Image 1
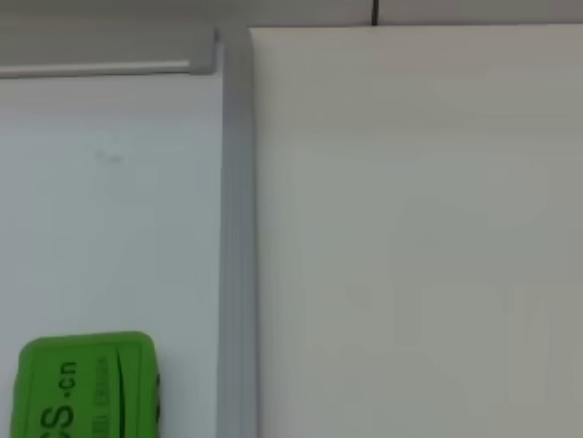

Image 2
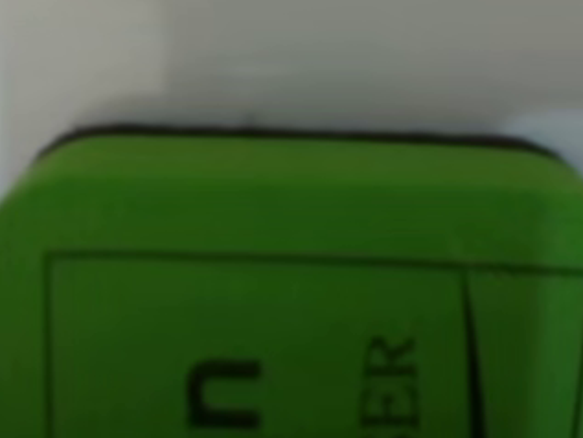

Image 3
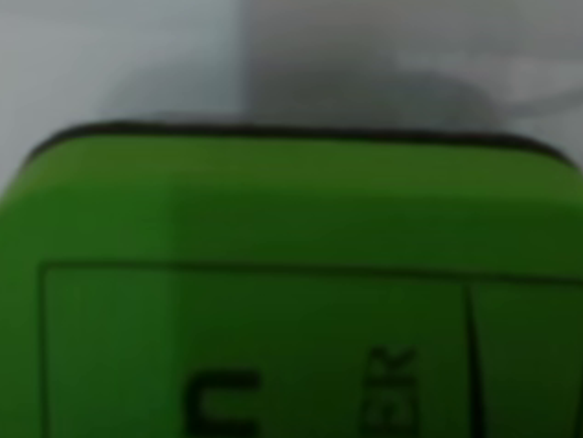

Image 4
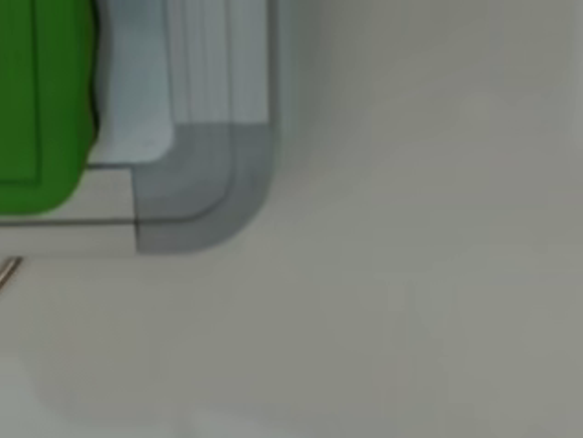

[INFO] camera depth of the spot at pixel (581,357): 24.5 cm.
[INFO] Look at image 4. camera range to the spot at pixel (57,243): 20.7 cm.
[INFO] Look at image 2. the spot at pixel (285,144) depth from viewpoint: 9.9 cm.
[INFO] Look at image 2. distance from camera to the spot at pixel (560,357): 9.2 cm.
